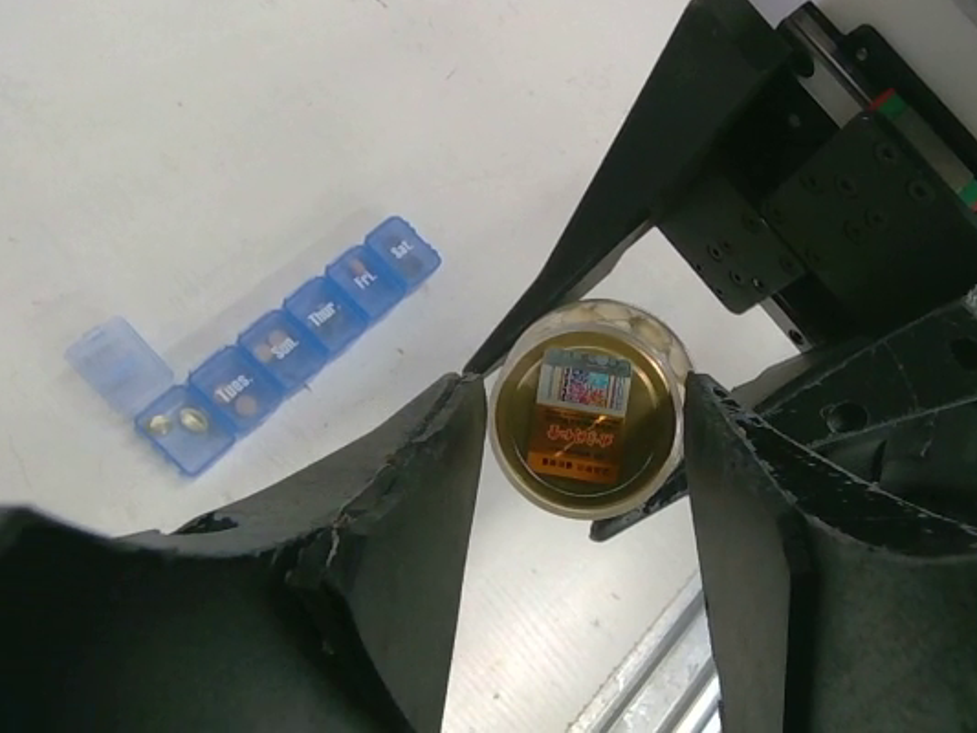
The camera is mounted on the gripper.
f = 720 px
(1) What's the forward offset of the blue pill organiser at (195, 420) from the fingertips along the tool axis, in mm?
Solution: ~87 millimeters
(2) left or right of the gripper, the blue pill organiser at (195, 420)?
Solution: left
